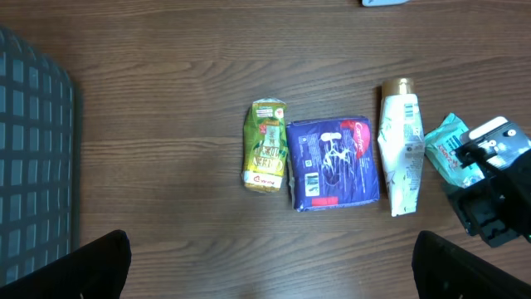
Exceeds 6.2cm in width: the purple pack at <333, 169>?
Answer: yes
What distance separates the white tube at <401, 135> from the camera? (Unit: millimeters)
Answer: 413mm
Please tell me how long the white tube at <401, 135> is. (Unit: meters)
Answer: 0.211m
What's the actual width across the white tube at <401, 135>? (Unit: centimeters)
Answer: 6.5cm
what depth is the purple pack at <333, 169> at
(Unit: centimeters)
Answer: 37.7cm
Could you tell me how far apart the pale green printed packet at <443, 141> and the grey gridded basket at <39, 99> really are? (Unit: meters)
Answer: 0.559m
